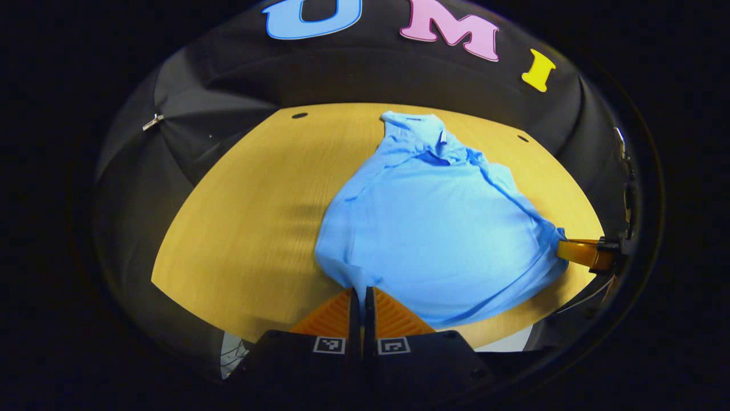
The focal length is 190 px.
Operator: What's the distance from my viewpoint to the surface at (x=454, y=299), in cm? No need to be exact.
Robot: roughly 15 cm
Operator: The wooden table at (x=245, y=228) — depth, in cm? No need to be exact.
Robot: roughly 22 cm
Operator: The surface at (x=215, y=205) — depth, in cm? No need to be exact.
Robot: roughly 25 cm
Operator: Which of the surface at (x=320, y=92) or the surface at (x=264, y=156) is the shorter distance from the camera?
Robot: the surface at (x=264, y=156)
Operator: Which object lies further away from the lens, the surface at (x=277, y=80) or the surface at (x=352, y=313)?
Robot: the surface at (x=277, y=80)
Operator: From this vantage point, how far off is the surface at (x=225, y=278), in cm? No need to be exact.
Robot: roughly 17 cm
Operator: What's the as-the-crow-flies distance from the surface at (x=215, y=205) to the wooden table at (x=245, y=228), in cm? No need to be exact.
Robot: roughly 11 cm
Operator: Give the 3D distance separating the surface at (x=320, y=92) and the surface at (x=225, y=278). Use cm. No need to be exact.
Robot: roughly 67 cm
